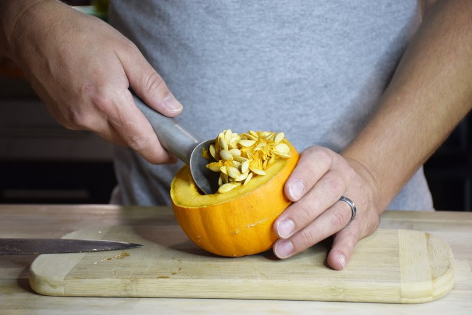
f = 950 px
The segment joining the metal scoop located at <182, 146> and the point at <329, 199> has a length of 13cm.
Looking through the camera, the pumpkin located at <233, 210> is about 76cm away.
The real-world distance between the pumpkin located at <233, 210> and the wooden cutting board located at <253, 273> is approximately 5cm.
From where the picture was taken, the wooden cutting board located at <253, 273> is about 76cm away.
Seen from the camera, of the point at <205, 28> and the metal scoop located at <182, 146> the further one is the point at <205, 28>.
